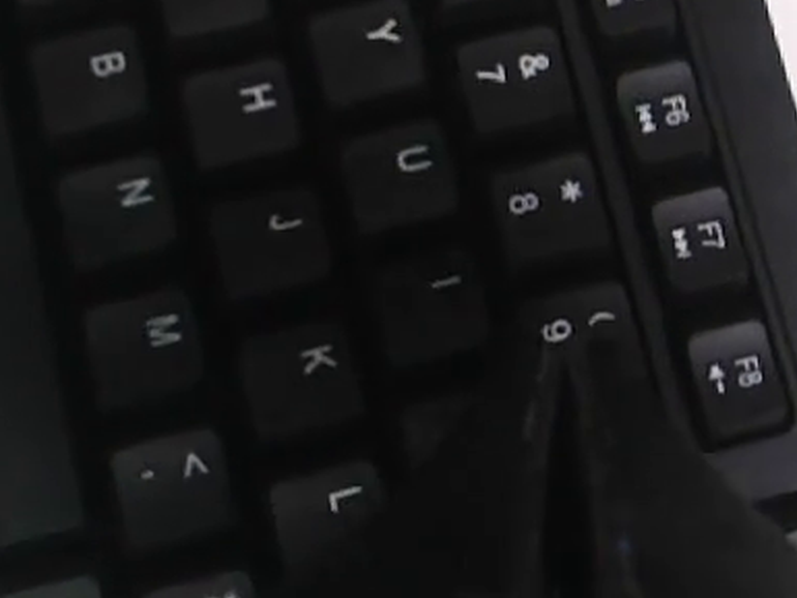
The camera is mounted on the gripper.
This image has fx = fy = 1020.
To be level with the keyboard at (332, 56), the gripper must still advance 3.8 centimetres.
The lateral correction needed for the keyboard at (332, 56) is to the left.
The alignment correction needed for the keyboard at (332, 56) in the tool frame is 3.1 centimetres left and 4.0 centimetres up.
